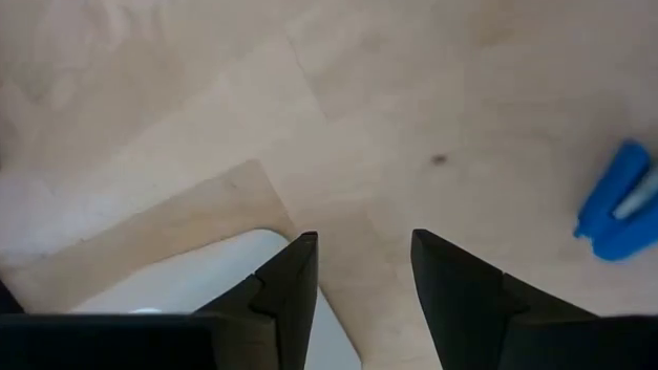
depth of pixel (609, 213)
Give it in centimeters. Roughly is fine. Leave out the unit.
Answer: 11
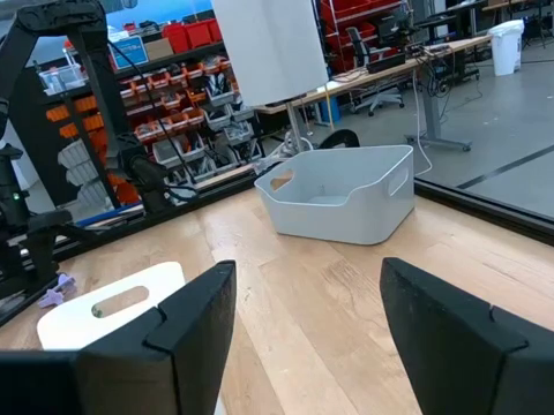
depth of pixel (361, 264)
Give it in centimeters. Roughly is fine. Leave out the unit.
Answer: 42
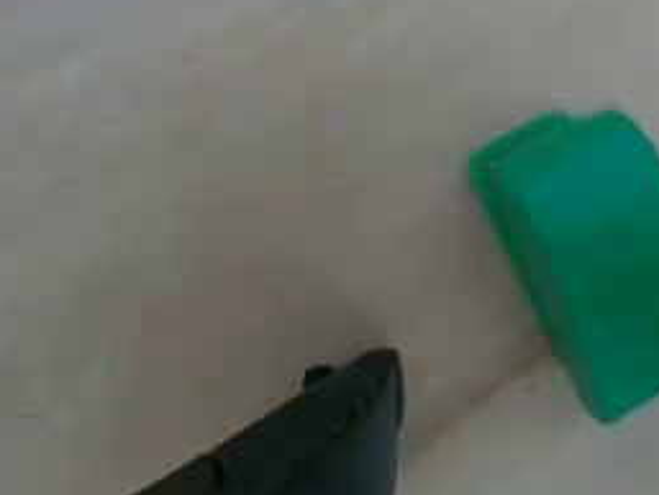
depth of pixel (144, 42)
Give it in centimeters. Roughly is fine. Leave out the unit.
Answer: 11
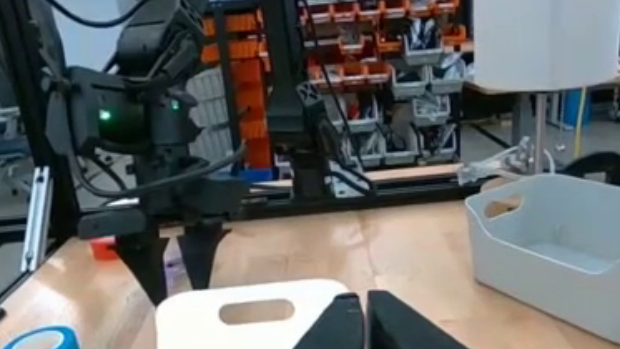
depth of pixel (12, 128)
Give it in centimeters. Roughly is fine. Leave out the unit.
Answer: 423
